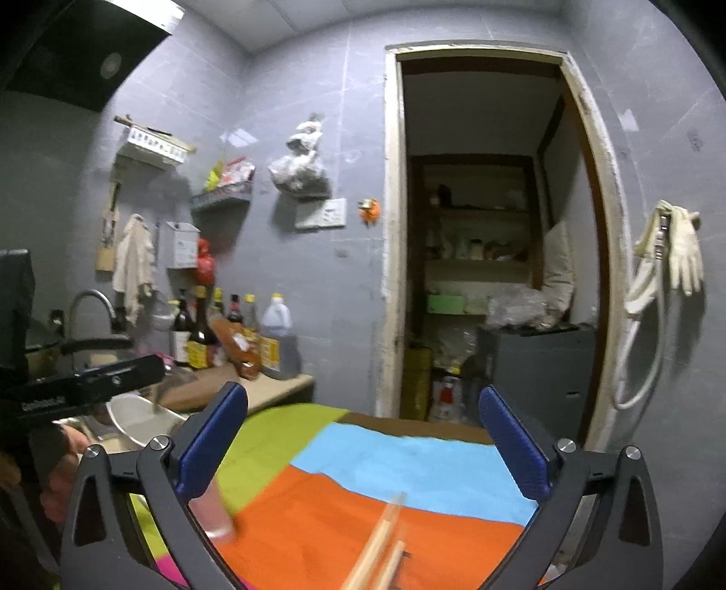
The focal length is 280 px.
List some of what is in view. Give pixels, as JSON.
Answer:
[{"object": "blurred chopsticks", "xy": [381, 545]}]

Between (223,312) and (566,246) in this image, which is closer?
(223,312)

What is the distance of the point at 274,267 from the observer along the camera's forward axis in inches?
35.19

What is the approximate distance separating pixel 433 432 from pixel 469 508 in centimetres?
21.2

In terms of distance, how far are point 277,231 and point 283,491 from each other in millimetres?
791

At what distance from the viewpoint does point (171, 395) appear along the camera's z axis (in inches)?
19.22

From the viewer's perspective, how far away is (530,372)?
0.941 metres

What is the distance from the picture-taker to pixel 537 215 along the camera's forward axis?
1.615m

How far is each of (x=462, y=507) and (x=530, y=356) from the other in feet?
2.879

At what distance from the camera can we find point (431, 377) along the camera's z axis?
72.78 inches

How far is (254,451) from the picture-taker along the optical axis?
374mm

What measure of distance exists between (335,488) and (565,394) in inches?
42.58

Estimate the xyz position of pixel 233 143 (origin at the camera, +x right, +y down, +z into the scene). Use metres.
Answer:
(-0.555, -0.696, 0.982)

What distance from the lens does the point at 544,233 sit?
1591 mm

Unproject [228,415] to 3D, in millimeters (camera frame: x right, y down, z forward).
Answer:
(-48, 41, 88)

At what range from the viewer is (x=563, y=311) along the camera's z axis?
114.8cm

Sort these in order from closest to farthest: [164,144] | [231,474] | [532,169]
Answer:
[231,474], [164,144], [532,169]

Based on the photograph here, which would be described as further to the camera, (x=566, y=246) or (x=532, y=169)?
(x=532, y=169)
